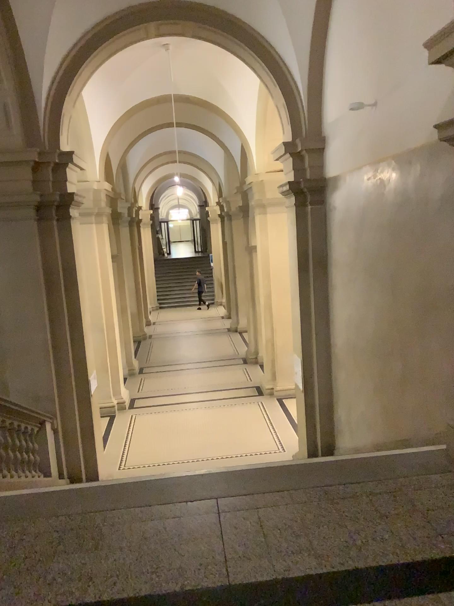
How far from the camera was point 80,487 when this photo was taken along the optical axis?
296cm

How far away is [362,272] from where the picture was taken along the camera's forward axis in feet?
16.4

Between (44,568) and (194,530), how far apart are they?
0.70 m

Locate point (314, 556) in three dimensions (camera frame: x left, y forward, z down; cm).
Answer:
(-39, 225, 114)

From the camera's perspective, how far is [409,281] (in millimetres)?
4109

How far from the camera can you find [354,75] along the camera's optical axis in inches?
178

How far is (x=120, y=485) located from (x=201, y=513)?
601 millimetres

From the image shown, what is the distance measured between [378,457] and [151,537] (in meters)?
1.46

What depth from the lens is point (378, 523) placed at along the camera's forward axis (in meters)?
2.45

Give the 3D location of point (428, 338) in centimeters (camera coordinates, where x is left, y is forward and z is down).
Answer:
(-158, 398, 29)

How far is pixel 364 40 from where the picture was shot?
4.35 m

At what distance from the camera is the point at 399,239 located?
421 cm

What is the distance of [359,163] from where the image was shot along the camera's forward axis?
15.5ft

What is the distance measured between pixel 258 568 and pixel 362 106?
12.6 feet

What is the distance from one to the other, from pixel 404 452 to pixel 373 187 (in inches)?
97.8

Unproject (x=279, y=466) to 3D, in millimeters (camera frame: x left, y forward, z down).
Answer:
(-309, 3051, 999)

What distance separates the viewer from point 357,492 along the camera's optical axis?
2748mm
